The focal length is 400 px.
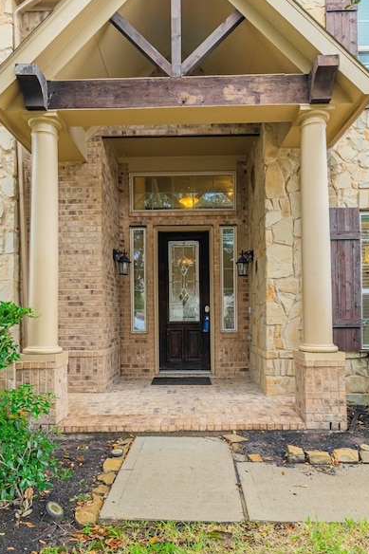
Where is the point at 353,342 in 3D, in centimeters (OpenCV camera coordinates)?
(217, 86, 509)

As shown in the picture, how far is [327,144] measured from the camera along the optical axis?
195 inches

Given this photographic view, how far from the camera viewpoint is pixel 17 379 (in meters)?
3.96

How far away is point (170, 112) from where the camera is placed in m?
4.21

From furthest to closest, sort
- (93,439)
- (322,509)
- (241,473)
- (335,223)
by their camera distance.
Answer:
(335,223) > (93,439) > (241,473) > (322,509)

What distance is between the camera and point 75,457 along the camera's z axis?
10.7 ft

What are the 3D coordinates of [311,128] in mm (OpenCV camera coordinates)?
(1298, -1495, 4231)

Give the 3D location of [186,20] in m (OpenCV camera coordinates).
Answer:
(0.03, -3.16, 5.29)

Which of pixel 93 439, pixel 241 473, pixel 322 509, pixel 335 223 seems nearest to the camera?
pixel 322 509

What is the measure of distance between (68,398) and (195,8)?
4872 millimetres

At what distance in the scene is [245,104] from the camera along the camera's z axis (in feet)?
13.4

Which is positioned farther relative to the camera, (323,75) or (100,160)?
(100,160)

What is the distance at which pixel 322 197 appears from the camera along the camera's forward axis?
4.14 metres

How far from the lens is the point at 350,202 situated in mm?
5288

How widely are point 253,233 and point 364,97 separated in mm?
2548

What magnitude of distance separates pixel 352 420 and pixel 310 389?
77 centimetres

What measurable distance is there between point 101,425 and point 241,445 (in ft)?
4.50

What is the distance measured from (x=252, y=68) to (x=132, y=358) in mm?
4569

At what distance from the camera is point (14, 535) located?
217 cm

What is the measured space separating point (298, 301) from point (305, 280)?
1.03 meters

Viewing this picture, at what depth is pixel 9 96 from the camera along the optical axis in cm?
418

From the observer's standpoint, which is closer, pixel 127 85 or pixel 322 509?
pixel 322 509

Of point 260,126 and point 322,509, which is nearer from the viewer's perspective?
point 322,509
